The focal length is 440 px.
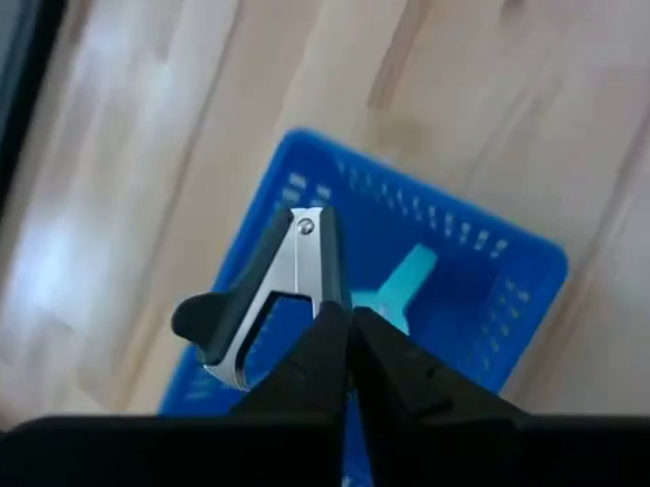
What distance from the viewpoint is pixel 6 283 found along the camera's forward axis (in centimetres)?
37.0

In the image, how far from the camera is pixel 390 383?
0.069m

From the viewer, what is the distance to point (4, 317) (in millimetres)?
366

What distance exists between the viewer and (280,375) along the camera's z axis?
0.228ft

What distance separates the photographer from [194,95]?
31.9cm

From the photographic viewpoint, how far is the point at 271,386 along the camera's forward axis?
6.6 centimetres

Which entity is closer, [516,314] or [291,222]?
[291,222]

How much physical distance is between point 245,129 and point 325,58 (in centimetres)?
7.1

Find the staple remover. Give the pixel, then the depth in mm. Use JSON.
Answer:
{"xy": [270, 298], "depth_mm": 134}

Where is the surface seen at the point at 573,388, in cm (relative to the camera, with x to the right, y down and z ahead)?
(13.0, 7.6, 23.2)

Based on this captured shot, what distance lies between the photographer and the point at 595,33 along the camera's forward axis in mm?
239

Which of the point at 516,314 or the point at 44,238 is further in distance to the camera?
the point at 44,238

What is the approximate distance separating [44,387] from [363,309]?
35.7 cm

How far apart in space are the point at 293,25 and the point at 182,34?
0.091m

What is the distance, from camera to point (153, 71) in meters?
0.332

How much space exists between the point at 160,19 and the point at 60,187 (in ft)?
0.520

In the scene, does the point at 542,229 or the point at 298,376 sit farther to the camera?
the point at 542,229

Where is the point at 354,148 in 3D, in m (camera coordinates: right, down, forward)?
(0.018, -0.060, 0.278)
